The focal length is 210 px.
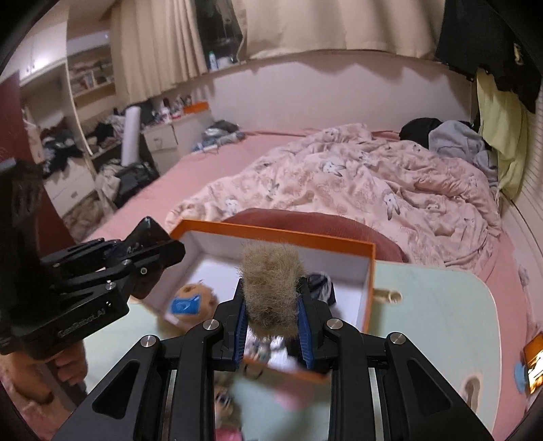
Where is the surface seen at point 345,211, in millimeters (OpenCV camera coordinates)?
(190, -48, 511)

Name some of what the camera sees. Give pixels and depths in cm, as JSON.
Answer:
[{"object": "brown furry ball", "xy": [272, 278], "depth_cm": 10.6}, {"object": "blue label", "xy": [190, 305], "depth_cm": 20.3}]

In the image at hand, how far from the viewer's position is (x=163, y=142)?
4.271 feet

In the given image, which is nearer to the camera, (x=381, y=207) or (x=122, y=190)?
(x=381, y=207)

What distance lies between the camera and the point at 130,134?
128.0 cm

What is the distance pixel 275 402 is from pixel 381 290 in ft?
0.54

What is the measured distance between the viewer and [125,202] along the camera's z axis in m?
1.44

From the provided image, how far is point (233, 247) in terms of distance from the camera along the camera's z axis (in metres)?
0.26

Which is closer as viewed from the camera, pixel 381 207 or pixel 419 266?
pixel 419 266

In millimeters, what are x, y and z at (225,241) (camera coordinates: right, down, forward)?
(-58, 14, 262)

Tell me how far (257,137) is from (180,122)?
57.1 centimetres

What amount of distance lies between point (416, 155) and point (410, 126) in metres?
0.30

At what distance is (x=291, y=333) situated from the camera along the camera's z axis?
105mm

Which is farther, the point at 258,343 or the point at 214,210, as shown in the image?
the point at 214,210

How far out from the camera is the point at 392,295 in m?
0.20

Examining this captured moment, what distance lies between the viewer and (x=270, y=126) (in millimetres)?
1360

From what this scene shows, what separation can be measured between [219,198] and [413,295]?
0.63 metres

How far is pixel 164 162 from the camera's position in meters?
1.43
